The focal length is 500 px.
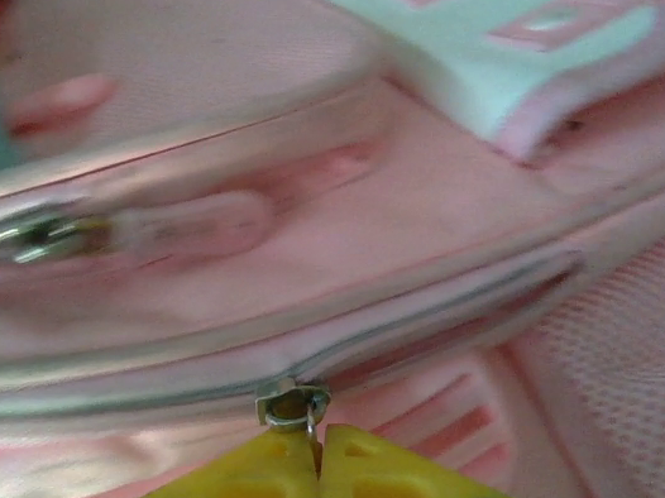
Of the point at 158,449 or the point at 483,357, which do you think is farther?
the point at 483,357

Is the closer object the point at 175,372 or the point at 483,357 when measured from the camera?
the point at 175,372

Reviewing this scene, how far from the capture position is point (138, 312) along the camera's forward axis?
96 millimetres

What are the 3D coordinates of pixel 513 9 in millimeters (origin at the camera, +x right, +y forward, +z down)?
(56, 161, -75)

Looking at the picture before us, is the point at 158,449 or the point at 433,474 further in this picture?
the point at 158,449

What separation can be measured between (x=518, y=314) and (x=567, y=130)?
5.4 cm

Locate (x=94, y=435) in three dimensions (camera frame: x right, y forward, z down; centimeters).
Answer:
(-4.3, 8.6, 3.4)

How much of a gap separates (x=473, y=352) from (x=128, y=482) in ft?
0.262

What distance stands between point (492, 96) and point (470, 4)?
0.164ft

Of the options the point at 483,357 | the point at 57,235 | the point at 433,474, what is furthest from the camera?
the point at 483,357

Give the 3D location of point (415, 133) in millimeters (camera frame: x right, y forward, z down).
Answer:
(23, 143, -32)

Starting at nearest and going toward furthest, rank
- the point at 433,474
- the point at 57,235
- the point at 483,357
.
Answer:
the point at 433,474 → the point at 57,235 → the point at 483,357

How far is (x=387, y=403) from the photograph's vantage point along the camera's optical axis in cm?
10.9

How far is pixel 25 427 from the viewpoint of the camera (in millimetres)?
81

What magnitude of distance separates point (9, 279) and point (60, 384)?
0.028 m

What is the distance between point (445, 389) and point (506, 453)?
0.74 inches

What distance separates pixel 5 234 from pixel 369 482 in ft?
0.252

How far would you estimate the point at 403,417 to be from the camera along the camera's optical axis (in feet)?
0.357

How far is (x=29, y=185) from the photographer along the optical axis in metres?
0.088

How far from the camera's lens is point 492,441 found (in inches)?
4.34

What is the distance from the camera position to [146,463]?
95 mm

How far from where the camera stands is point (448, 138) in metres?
0.142

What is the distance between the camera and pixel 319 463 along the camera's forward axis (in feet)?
0.242
